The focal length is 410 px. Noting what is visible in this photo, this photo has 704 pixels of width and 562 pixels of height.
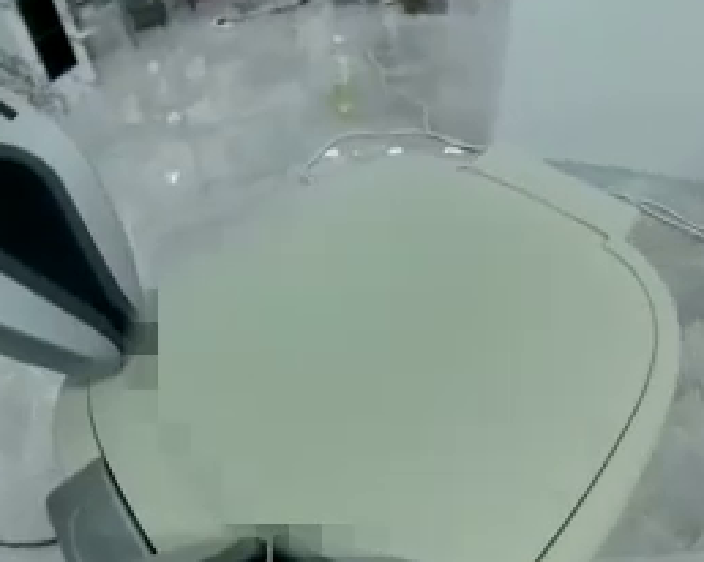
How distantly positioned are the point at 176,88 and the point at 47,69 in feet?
2.21

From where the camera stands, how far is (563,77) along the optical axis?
0.92 m

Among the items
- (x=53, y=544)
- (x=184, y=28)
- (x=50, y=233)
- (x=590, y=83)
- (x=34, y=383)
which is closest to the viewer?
(x=50, y=233)

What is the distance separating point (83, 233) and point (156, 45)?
3.16 meters

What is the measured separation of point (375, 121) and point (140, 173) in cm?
76.2

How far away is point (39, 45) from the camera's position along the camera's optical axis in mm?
1518

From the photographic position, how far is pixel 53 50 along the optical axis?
5.285 ft

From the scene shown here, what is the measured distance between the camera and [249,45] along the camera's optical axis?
2152 millimetres

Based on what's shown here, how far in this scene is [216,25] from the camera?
2677 mm

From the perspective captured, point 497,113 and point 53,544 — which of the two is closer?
point 53,544

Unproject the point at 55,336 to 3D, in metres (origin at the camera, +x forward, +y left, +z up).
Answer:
(0.113, 0.097, -0.017)

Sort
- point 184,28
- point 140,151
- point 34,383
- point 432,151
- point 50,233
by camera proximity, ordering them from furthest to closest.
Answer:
point 184,28 > point 140,151 > point 432,151 > point 34,383 > point 50,233

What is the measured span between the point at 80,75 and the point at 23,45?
1.354ft

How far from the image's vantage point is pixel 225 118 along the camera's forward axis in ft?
4.67

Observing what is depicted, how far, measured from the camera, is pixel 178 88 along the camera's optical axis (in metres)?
1.75

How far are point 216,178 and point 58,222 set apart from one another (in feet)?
3.47

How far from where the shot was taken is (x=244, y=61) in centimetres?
192.9

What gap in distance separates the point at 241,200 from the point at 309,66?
1033mm

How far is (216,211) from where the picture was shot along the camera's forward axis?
1.01m

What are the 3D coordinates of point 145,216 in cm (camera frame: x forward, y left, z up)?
(102.7, 54.7, 18.5)

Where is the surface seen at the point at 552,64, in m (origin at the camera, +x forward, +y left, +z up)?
(0.903, -0.472, 0.502)

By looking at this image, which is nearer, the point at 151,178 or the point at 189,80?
the point at 151,178
